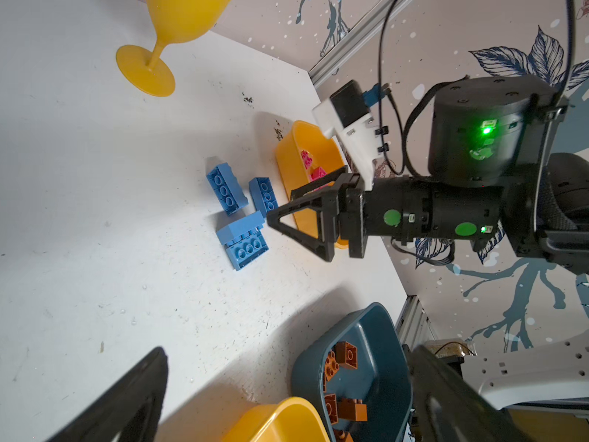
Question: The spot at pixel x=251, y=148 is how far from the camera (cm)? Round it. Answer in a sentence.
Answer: The estimated depth of the spot at pixel x=251, y=148 from the camera is 45 cm.

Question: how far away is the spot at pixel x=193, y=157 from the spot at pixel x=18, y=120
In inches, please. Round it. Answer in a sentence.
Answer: The distance from the spot at pixel x=18, y=120 to the spot at pixel x=193, y=157 is 7 in.

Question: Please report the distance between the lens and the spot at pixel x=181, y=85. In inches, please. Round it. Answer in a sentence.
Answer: The spot at pixel x=181, y=85 appears at a camera distance of 15 in.

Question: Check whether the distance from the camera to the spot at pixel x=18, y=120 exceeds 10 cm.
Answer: yes

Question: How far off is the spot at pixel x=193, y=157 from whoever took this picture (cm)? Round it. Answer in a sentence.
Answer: The spot at pixel x=193, y=157 lies at roughly 35 cm from the camera.

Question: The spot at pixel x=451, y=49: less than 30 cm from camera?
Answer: no

